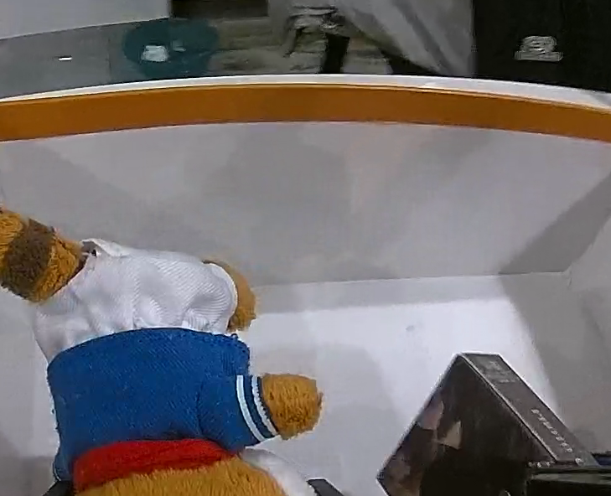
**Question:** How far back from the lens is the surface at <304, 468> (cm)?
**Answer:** approximately 22.0cm

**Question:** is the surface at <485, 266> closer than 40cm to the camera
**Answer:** yep

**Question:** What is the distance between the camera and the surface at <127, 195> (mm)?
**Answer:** approximately 212mm

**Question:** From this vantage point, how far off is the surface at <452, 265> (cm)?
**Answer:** approximately 28.6cm

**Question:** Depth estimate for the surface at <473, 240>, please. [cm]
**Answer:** approximately 27.5cm

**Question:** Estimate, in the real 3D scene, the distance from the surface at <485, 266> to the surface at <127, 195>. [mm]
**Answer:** approximately 170mm

